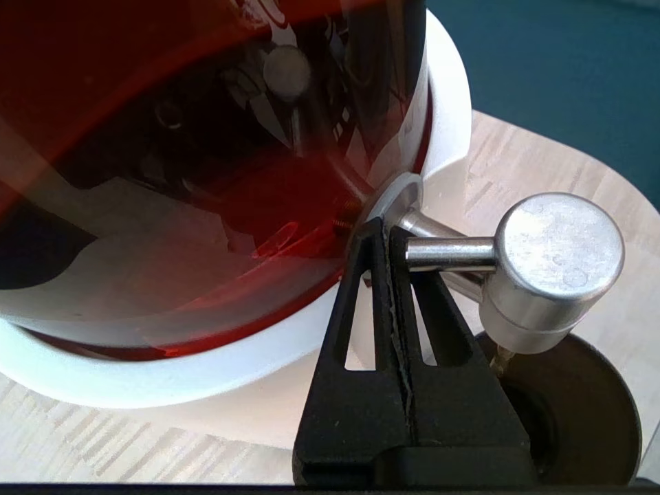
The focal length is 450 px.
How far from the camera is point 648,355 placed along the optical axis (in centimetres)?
31.6

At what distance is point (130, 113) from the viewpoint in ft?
0.25

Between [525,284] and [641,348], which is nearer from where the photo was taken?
[525,284]

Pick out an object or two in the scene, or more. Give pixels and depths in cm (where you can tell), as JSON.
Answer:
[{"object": "steel knob", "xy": [555, 268]}, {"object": "cup", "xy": [579, 405], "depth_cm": 18.6}, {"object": "thin amber stream", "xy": [502, 358]}]

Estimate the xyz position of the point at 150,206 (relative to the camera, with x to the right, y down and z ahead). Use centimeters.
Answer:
(-3.6, -0.8, 9.0)

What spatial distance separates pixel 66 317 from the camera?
11.4 centimetres

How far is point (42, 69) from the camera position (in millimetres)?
71

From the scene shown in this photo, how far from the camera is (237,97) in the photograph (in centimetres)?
8.4

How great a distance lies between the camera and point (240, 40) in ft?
0.26

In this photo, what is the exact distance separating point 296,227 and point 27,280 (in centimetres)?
6.1

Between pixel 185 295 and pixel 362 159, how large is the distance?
0.06 meters

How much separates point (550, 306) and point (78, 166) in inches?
3.64

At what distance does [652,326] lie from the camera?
32.5 cm

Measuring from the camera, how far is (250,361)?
0.404 feet

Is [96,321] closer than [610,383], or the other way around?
[96,321]

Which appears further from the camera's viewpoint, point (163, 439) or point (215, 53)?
point (163, 439)

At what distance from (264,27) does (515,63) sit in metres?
0.92

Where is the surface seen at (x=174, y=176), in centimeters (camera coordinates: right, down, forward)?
(-3.0, -1.4, 8.8)
